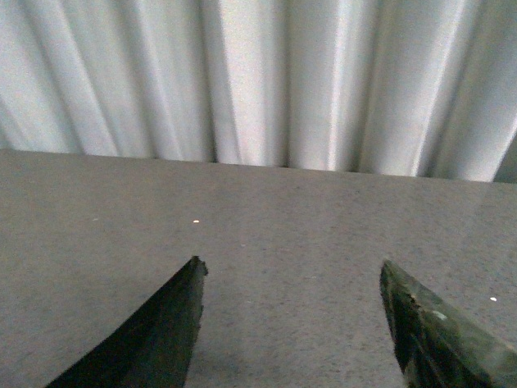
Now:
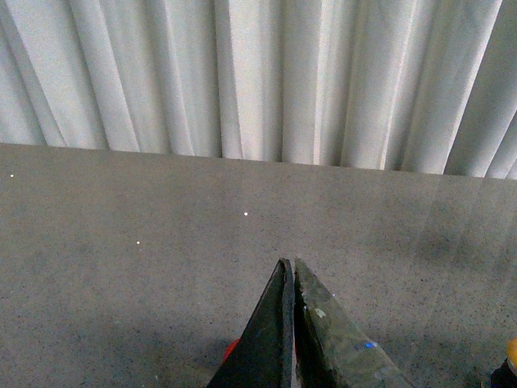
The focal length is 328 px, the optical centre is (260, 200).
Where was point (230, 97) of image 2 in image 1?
[222, 94]
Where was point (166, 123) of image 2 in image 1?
[147, 125]
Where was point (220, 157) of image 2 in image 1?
[214, 161]
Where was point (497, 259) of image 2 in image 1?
out of view
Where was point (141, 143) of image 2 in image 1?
[118, 147]
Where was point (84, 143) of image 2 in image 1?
[51, 146]
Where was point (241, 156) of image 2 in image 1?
[239, 161]
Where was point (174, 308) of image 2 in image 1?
out of view
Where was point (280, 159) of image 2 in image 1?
[286, 164]
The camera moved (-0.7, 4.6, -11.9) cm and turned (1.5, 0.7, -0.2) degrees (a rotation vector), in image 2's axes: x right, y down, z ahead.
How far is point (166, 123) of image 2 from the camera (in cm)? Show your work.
In image 1: (147, 125)
Lens distortion: small
Corrected for the turn = (147, 125) rotated by (-1.5, -0.7, 0.2) degrees = (143, 133)
Parallax in x = 143 - 166 = -23 px
Pixels from centre = 143 - 260 = -117 px
Depth = (focal length × move right - pixels from centre × move ahead) / parallax = (328 × (-0.7) - (-117) × (-11.9)) / (-23) = (-229.6 - 1392.3) / (-23) = -1621.9 / (-23) = 70.5 cm
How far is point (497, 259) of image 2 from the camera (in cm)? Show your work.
In image 1: out of view, so can't triangulate
Estimated depth ≈ 45.4 cm
